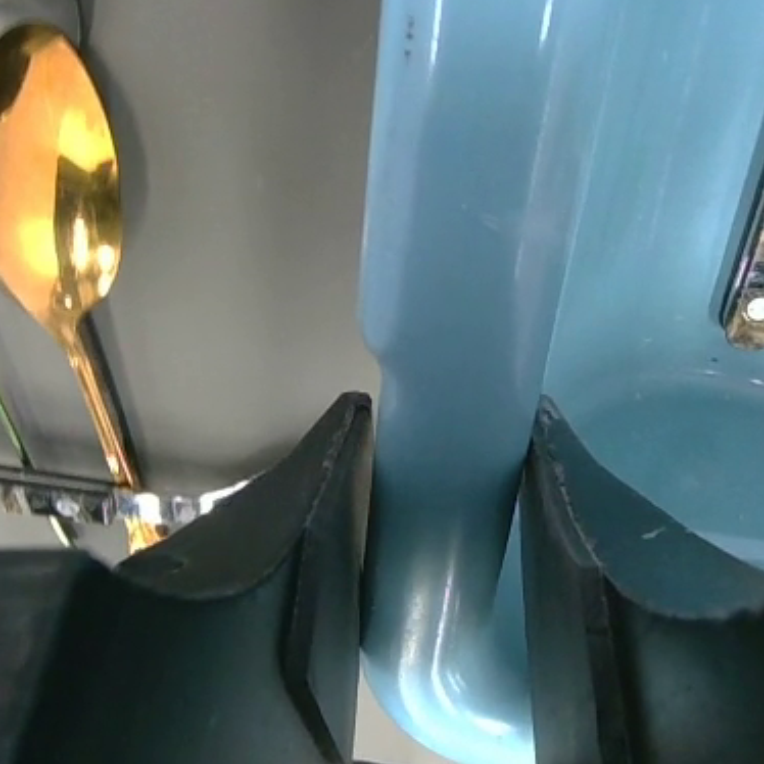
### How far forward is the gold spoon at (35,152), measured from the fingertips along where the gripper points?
Close to 0.062 metres.

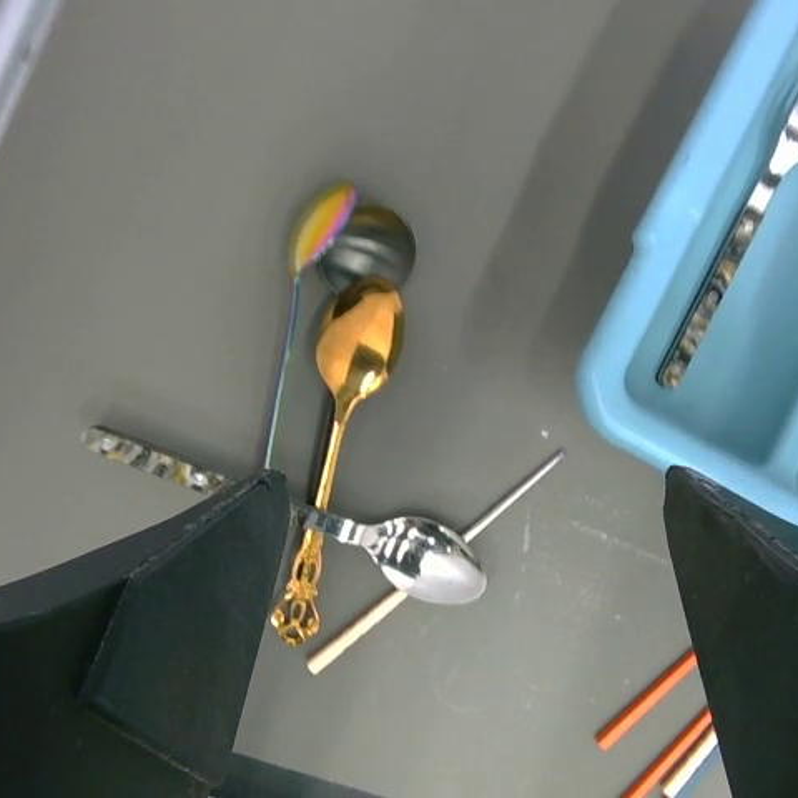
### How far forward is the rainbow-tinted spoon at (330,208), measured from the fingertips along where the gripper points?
Close to 0.197 metres.

